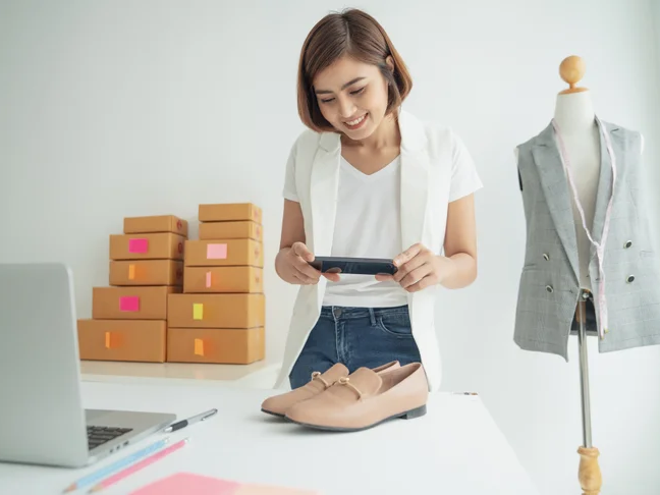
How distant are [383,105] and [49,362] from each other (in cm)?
87

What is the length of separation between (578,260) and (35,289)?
141 cm

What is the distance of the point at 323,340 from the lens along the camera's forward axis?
3.65 ft

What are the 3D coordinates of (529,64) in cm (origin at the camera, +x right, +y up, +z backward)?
(81, 75, -218)

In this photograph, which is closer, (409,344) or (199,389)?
(199,389)

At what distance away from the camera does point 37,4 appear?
2795 mm

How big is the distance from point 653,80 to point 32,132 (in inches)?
115

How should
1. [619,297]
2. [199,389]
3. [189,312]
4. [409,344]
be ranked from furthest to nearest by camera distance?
[189,312], [619,297], [409,344], [199,389]

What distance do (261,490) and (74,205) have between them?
2.56m

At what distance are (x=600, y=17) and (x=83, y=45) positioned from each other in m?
2.43

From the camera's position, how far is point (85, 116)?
267 cm

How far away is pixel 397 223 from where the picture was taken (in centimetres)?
117

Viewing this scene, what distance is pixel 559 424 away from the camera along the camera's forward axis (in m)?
2.06

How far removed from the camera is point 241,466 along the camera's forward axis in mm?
507

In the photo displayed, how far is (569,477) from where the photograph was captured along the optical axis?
204 centimetres

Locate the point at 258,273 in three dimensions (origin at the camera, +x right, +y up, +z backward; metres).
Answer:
(-0.30, -0.11, -2.20)

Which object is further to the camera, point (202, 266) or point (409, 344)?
point (202, 266)

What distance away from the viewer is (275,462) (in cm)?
52

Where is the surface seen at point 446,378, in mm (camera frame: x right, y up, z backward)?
(468, -527, -2137)

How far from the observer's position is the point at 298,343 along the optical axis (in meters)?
1.12

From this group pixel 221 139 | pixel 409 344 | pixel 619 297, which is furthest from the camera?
pixel 221 139

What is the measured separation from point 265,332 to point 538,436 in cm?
117

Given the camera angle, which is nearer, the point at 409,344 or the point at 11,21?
the point at 409,344
